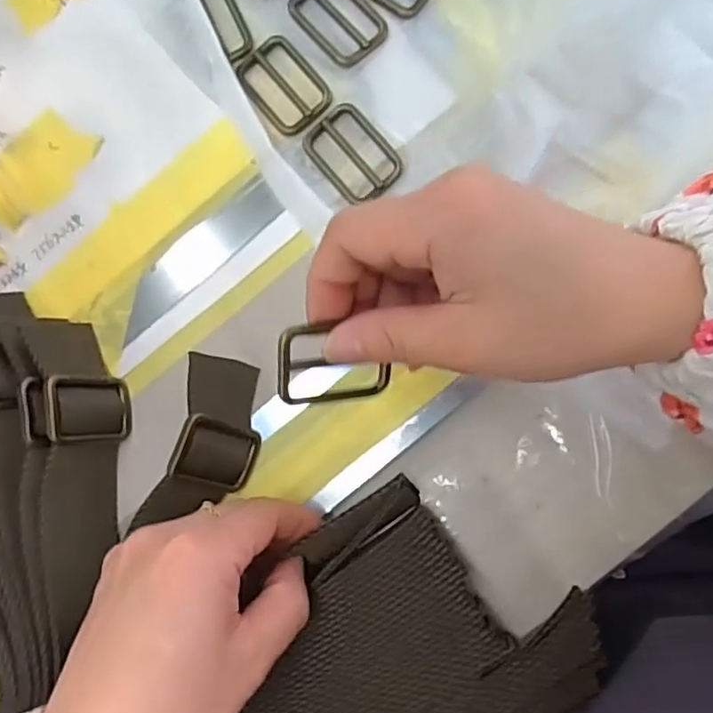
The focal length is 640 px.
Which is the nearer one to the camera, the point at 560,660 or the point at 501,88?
the point at 560,660

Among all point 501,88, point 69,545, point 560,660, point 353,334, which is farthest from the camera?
point 501,88

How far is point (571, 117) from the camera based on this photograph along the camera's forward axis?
0.288m

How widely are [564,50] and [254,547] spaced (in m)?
0.235

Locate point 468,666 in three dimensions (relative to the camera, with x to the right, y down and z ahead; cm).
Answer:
(4.3, 11.9, 23.8)

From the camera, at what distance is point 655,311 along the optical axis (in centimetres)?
18.6

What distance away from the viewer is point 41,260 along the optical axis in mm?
305

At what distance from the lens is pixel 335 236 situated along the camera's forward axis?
0.203 metres

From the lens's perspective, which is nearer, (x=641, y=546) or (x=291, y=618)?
(x=291, y=618)

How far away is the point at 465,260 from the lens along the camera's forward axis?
0.188 metres

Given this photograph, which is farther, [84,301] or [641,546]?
[84,301]

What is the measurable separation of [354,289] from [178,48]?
165 millimetres

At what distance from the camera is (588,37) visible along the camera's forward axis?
0.275 m

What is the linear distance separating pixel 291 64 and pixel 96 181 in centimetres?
10.8

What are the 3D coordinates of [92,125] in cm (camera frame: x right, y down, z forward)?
(-12.8, -11.0, 30.9)

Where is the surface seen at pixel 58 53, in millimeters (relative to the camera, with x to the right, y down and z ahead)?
(-146, -148, 316)

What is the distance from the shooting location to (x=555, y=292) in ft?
0.613

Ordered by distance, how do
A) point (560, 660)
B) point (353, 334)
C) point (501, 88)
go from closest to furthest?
point (353, 334), point (560, 660), point (501, 88)

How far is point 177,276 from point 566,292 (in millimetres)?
185

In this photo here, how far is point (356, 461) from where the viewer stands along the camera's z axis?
28.5cm

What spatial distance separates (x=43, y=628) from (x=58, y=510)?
4.8 centimetres

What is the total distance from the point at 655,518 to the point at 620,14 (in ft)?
0.678

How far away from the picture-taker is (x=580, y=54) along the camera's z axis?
0.278 m
